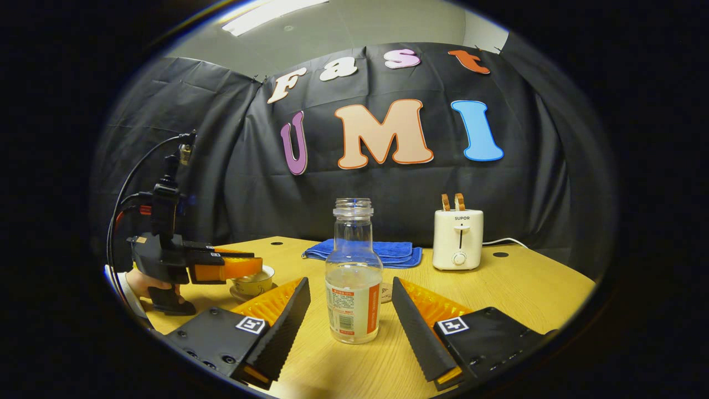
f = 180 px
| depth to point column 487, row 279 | 27.0 centimeters. |
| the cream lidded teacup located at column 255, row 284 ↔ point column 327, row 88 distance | 96.0 centimeters. |
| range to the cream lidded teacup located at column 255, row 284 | 22.2 centimeters. |
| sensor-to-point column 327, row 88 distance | 71.8 centimeters. |
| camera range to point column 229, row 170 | 79.8 centimeters. |
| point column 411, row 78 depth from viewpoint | 56.2 centimeters. |
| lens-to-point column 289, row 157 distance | 80.1 centimeters. |
